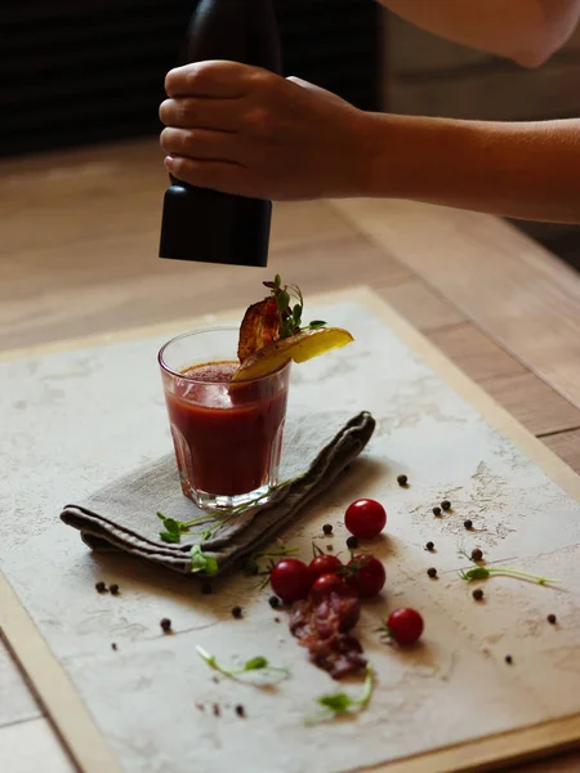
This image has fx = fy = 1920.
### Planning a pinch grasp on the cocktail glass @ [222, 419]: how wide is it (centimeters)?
7.6 centimeters.

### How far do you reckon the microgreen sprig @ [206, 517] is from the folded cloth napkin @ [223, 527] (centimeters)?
2.7 centimeters.

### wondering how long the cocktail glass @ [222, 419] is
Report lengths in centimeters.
11.6 centimeters.

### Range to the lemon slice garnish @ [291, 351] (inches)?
48.3 inches.

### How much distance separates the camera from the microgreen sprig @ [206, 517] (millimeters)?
1243 millimeters.

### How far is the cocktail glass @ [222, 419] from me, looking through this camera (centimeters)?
123.8 centimeters.

